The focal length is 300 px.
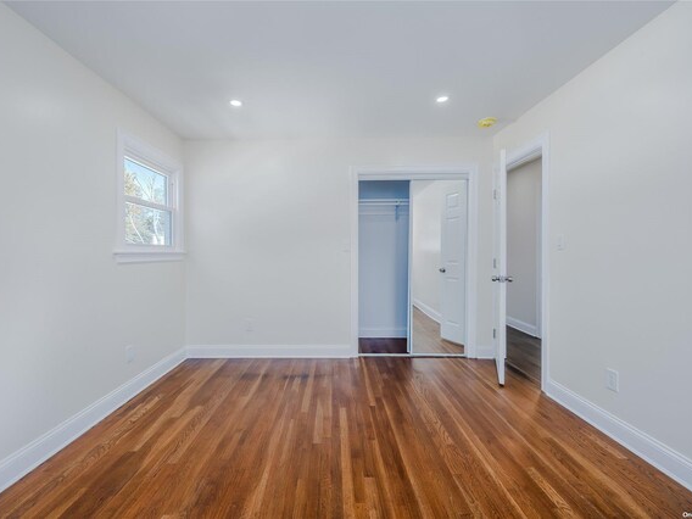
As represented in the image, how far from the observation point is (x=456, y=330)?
12.1 feet

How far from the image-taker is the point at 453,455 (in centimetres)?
173

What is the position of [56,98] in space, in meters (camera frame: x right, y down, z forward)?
(-1.76, -0.98, 1.75)

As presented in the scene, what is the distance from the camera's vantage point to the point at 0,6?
56.0 inches

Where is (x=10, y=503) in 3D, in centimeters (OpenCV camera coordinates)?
(-157, 114, 133)

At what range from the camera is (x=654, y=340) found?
1.72m

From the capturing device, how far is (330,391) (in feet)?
8.18

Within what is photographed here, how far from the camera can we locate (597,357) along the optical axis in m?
2.07

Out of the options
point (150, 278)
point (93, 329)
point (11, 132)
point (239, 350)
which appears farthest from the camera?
point (239, 350)

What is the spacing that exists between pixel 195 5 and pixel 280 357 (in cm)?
298

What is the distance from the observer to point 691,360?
1.54 m

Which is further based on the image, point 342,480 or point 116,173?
point 116,173

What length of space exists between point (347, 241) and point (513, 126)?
1.99 meters

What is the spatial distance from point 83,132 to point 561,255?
141 inches

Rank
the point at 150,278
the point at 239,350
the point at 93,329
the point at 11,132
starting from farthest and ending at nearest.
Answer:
the point at 239,350 → the point at 150,278 → the point at 93,329 → the point at 11,132

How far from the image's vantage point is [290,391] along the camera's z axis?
248cm

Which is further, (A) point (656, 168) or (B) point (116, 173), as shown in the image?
(B) point (116, 173)

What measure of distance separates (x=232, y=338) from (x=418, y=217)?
139 inches

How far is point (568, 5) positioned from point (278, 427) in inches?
115

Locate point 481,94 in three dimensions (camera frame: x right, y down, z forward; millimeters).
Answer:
(1083, -1325, 2426)

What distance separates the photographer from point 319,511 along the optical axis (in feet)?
4.35

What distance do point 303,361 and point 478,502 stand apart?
6.85ft

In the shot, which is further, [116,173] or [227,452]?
[116,173]
